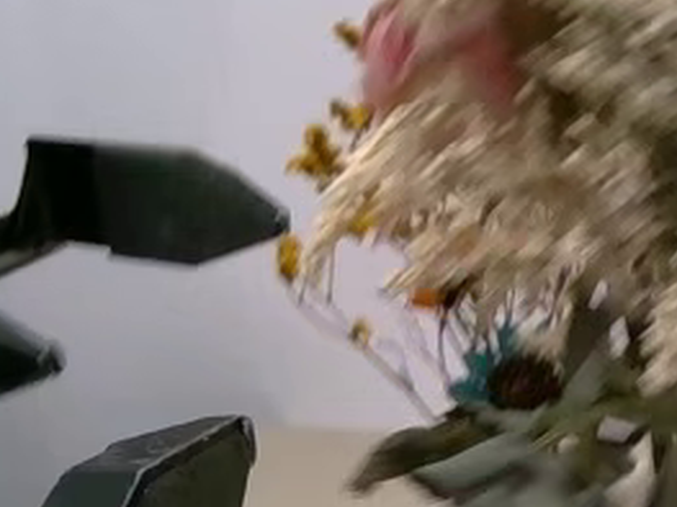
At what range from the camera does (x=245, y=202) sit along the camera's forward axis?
0.222 meters

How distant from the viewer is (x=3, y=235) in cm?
24.9

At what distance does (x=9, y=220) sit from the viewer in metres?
0.253

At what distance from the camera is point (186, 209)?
0.235 meters
